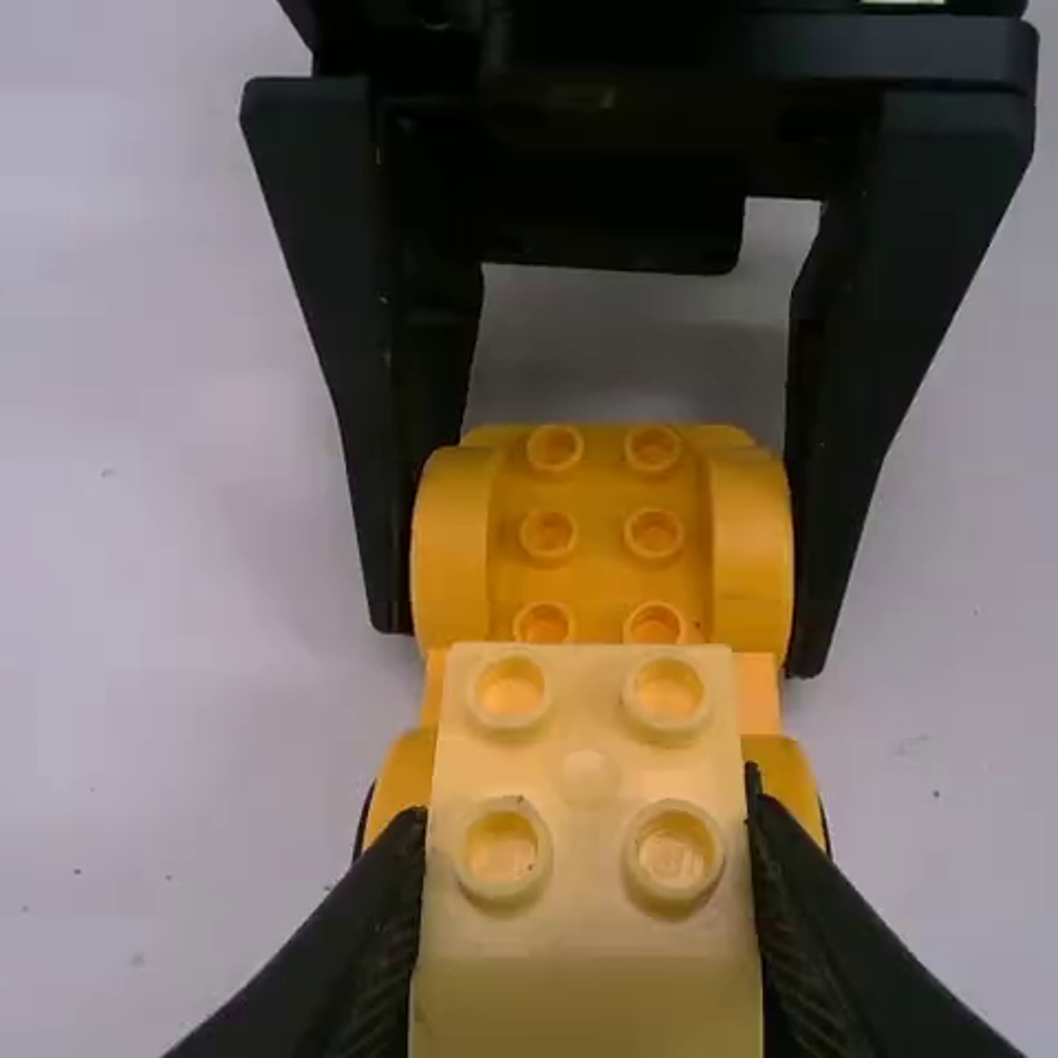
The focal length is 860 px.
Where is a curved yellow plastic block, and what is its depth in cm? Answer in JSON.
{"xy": [556, 534], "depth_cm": 13.0}
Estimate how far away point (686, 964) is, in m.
0.079
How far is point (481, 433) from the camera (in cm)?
14.3
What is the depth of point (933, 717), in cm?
14.1
